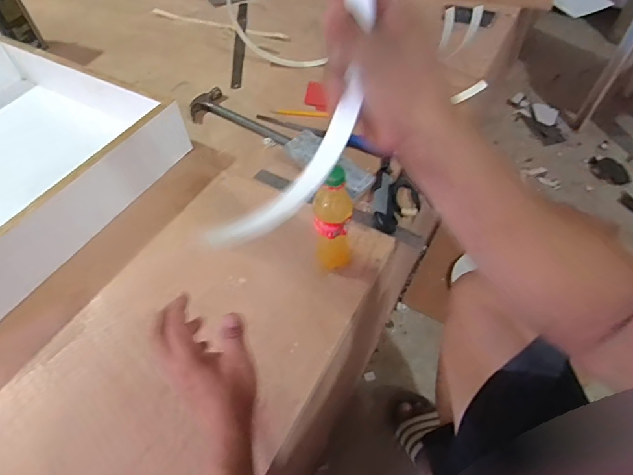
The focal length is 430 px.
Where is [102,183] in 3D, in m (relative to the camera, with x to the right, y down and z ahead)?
(-0.350, -0.088, 0.692)

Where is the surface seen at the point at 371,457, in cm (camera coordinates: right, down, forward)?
(10.7, 43.0, 85.5)

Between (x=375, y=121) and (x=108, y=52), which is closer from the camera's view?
(x=375, y=121)

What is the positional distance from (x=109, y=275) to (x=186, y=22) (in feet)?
2.504

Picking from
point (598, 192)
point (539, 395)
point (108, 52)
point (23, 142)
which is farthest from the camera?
point (598, 192)

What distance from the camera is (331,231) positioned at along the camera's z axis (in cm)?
58.3

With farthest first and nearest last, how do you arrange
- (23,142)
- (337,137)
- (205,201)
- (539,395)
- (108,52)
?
(108,52), (23,142), (205,201), (539,395), (337,137)

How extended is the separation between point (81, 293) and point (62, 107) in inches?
18.74

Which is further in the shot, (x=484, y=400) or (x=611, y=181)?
(x=611, y=181)

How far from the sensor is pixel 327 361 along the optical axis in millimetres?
577

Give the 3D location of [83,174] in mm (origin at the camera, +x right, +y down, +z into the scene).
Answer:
(-366, -98, 662)

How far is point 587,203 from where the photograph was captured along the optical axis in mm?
1174

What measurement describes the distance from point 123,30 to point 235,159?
1.973ft

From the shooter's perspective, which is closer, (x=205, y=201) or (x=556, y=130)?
(x=205, y=201)

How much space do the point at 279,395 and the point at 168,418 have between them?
0.141 m

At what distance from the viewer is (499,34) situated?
1024mm

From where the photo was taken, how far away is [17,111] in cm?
86.2

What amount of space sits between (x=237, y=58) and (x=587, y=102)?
1.040 metres

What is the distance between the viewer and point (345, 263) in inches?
26.37

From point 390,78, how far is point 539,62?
1.389 m

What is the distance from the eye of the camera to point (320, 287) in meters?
0.637

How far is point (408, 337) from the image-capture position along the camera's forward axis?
0.995 m

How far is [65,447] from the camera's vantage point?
52.8 cm
